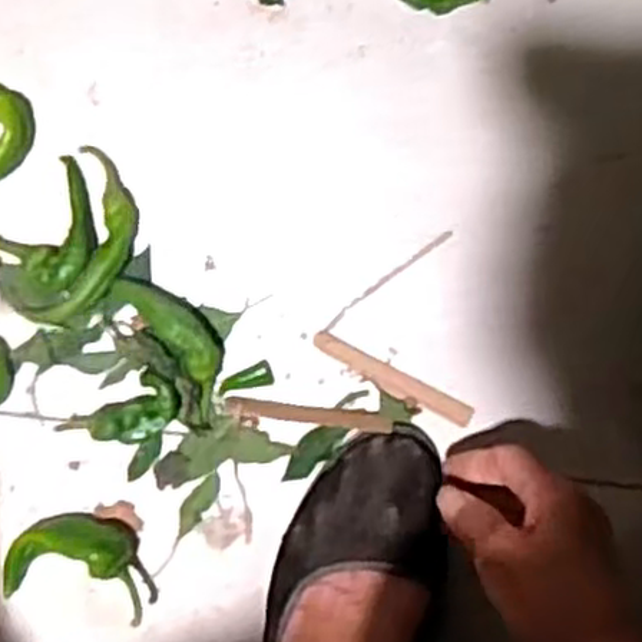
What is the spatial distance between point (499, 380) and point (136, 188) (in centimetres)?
22.6

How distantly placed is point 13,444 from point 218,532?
0.400ft

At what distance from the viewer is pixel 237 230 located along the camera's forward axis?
0.524m

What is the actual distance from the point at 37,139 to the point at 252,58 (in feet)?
0.404

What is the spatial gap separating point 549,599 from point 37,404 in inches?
11.52

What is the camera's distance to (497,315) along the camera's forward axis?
0.522 meters

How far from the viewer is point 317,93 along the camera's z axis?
1.679 ft

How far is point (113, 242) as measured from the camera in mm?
507

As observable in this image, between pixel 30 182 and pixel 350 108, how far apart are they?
176mm

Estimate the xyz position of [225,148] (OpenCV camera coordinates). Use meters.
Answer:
(-0.052, -0.096, 0.518)

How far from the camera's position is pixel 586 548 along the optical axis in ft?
1.356

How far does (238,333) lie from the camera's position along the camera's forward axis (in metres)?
0.524

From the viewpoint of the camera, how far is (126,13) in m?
0.501

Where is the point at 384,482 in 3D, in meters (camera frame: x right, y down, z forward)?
(0.035, 0.084, 0.507)

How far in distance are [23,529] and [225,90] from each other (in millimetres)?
264

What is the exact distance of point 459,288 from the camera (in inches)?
20.51

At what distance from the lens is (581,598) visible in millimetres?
386

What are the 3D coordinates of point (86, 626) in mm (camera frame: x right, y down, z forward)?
(-128, 167, 549)
